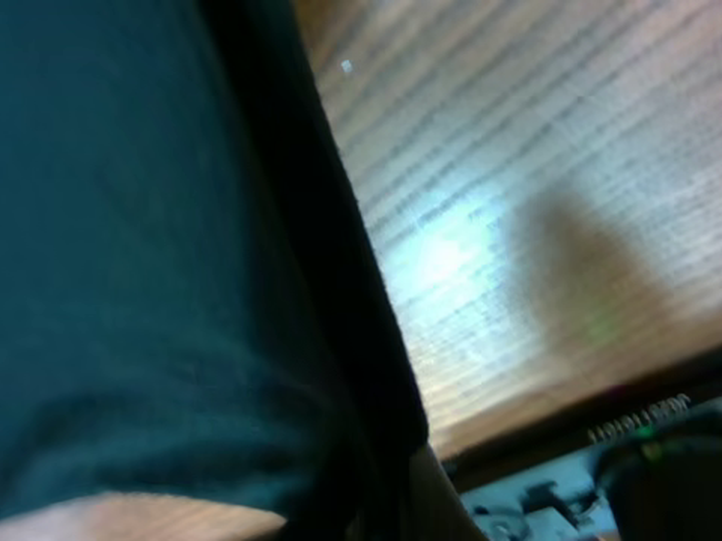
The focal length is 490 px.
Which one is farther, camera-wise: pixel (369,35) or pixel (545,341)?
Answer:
The farther one is pixel (545,341).
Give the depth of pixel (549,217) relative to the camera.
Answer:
About 18.4 centimetres.
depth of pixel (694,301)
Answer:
It's roughly 20.1 centimetres from the lens.
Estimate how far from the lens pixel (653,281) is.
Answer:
The camera is 19.7 centimetres from pixel (653,281).
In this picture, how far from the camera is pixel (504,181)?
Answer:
17.7 centimetres.
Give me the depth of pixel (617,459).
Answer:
Roughly 19.6 centimetres from the viewpoint.
